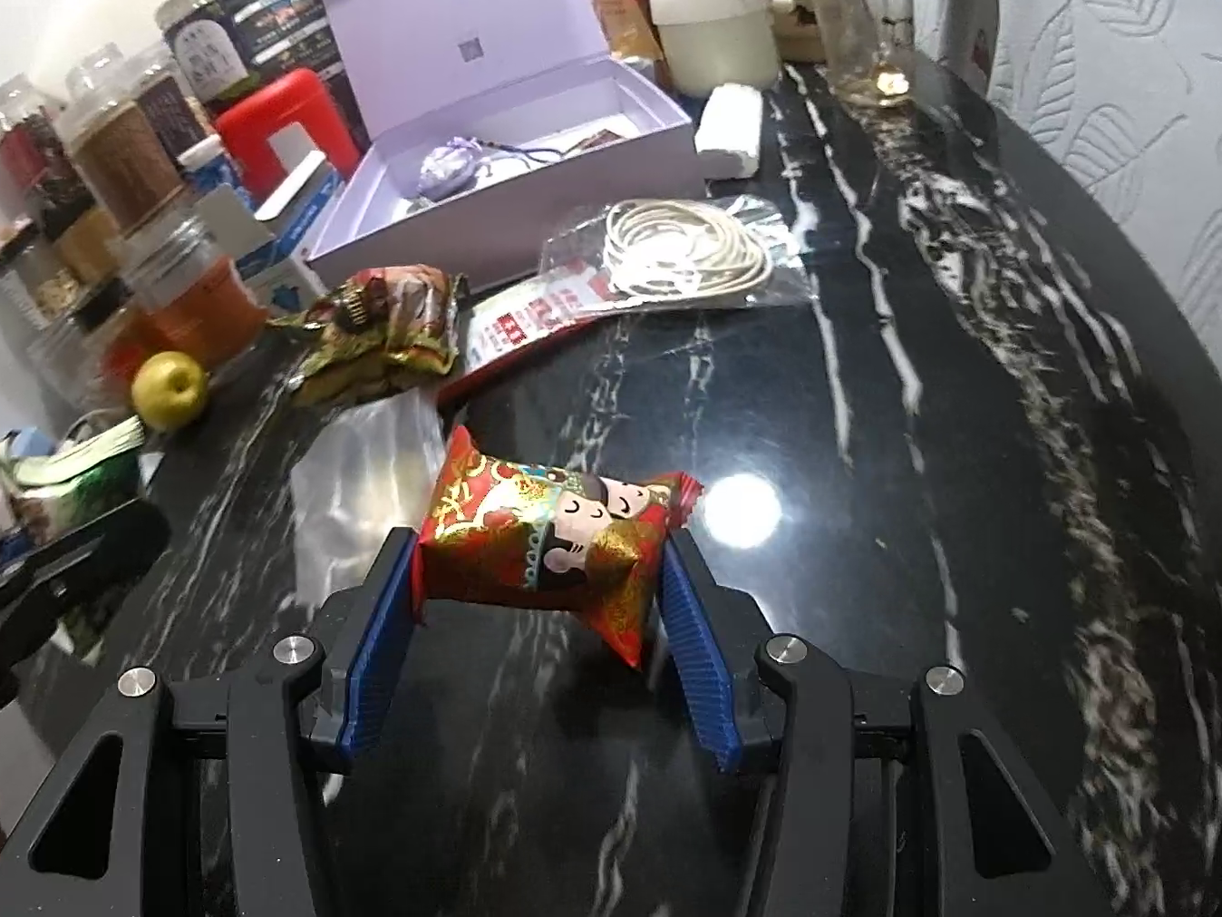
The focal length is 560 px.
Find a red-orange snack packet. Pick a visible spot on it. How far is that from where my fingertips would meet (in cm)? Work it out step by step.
Where the fingertips would meet: at (545, 546), depth: about 12.9 cm
Red-orange snack packet: at (524, 536), depth: about 10.7 cm
Forward = object depth - fingertip depth = 10.7 - 12.9 = -2.2 cm
Right of the fingertips: about -0.4 cm
Down from the fingertips: about -0.8 cm
Distance = sqrt(forward^2 + right^2 + down^2) = sqrt((-2.2)^2 + (-0.4)^2 + (-0.8)^2) = 2.4 cm
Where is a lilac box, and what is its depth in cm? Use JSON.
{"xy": [459, 8], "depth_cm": 39.7}
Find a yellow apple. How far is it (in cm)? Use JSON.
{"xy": [171, 385], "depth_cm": 30.3}
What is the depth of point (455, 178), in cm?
40.0
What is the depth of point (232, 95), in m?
0.35
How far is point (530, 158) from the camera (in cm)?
42.3
